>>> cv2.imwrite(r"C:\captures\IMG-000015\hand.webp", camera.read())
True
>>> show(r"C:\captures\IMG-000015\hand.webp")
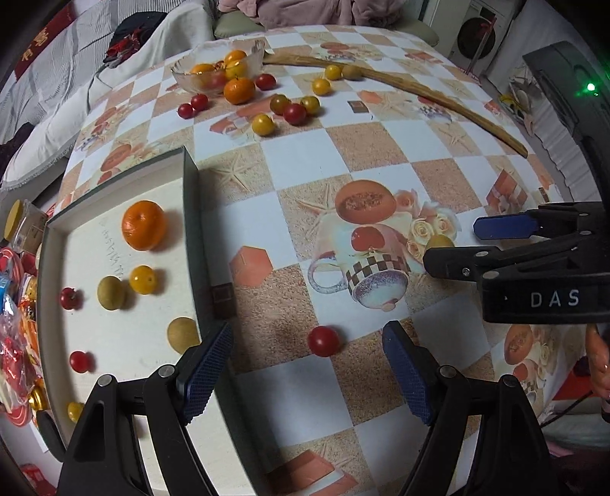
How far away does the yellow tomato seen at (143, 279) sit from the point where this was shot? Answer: 140 millimetres
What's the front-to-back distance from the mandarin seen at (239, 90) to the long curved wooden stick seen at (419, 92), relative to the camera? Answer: 34 millimetres
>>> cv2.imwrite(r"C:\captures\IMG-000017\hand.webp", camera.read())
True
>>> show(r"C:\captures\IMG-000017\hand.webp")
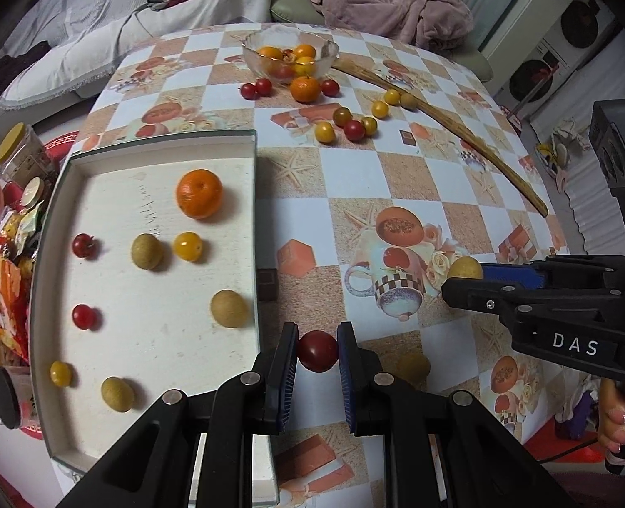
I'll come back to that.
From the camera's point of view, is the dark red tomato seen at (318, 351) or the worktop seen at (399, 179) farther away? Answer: the worktop
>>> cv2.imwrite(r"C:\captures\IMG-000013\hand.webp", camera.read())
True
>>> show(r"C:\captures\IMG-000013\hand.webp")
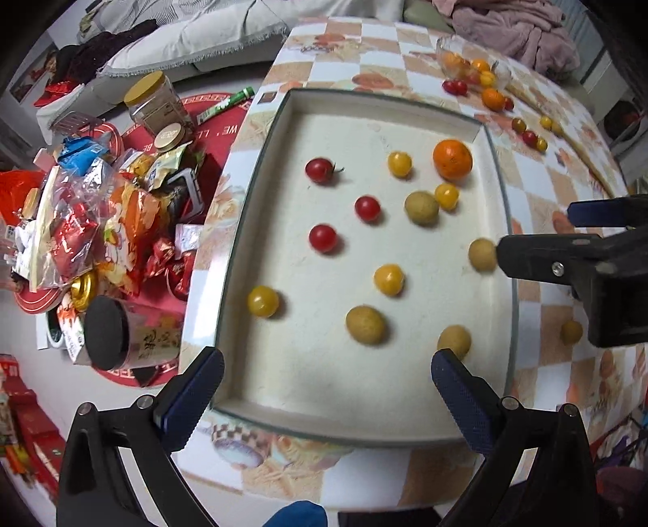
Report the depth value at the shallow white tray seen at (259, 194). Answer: 189 millimetres
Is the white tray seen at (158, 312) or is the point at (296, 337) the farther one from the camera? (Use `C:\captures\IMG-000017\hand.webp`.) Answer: the white tray seen at (158, 312)
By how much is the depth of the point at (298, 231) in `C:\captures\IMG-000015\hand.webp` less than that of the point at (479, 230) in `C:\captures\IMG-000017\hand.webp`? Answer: 82 millimetres
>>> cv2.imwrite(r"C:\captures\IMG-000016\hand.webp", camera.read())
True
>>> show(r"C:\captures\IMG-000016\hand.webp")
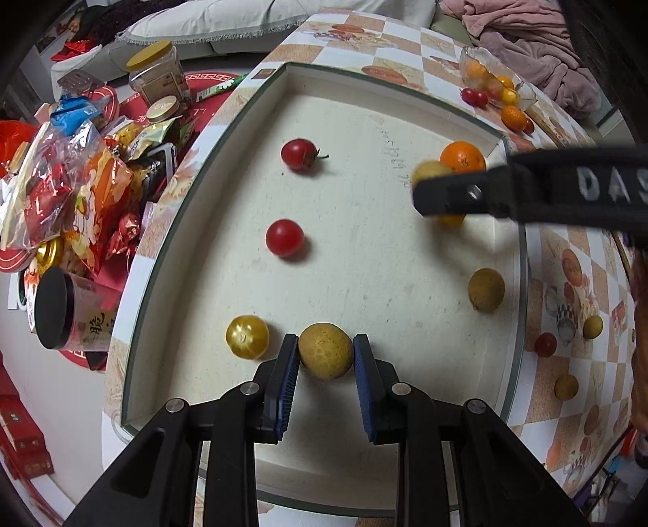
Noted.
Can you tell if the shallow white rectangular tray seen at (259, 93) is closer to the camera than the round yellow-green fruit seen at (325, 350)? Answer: no
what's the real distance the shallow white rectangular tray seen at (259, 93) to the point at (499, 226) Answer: 211 millimetres
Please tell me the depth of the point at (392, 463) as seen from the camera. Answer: 120 millimetres
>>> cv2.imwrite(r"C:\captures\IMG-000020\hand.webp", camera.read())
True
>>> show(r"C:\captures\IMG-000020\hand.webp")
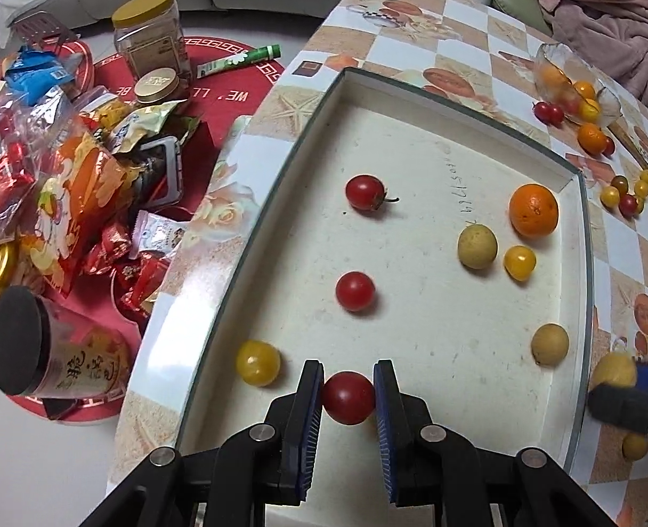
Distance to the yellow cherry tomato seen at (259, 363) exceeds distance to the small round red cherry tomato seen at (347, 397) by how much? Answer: 39 millimetres
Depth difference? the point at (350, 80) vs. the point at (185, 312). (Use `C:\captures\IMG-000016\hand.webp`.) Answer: 30 millimetres
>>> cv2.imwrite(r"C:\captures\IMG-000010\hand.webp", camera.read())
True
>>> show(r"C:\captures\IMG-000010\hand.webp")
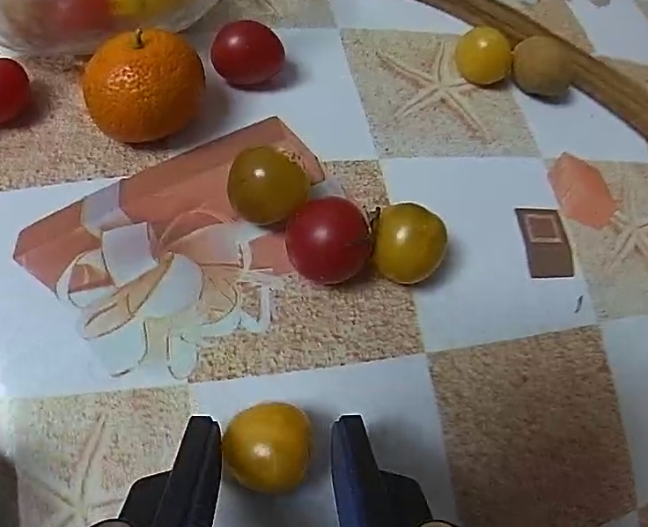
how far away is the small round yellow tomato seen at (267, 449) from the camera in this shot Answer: 118 millimetres
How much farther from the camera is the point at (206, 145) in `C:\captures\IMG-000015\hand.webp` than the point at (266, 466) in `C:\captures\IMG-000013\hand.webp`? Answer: 50 millimetres
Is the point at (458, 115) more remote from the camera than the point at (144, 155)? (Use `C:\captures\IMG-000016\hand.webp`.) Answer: no
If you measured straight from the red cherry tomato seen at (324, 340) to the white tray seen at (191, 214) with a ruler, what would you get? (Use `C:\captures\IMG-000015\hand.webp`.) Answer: 126 millimetres
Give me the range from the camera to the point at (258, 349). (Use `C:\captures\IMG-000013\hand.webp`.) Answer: 176 millimetres
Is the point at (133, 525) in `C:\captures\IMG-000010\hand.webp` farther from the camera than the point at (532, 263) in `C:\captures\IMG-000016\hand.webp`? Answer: no
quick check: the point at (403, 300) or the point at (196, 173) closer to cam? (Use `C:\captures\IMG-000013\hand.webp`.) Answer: the point at (403, 300)
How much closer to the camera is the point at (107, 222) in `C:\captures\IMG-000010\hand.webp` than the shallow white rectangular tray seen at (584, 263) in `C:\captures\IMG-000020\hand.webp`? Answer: 30 millimetres
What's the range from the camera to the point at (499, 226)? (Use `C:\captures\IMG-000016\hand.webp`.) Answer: 160 millimetres
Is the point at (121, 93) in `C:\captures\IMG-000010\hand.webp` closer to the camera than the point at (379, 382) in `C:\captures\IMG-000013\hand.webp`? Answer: yes
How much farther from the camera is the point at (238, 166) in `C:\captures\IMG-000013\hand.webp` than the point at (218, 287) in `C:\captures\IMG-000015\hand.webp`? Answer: 57 millimetres
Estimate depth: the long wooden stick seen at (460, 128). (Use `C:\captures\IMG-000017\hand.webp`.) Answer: 312 millimetres
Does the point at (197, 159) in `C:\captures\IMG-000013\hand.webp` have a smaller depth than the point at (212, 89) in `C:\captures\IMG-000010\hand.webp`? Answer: no
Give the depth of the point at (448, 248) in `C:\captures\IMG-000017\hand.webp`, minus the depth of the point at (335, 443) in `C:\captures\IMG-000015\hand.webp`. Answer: 109 millimetres
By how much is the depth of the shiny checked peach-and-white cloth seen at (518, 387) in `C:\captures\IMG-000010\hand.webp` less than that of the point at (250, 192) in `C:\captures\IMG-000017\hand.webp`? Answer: 65 millimetres
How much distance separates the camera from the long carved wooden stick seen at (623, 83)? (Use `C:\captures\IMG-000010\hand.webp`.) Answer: 209 millimetres
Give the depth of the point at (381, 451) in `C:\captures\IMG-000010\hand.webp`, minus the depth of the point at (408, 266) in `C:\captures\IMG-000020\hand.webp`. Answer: -54 millimetres
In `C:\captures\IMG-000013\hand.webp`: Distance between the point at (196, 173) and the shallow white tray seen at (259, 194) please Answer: 252 millimetres
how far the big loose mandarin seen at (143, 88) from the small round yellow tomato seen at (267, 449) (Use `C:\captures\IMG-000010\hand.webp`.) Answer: 100 millimetres
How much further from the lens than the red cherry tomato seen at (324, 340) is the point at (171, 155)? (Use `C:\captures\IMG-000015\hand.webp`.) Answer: 25 millimetres
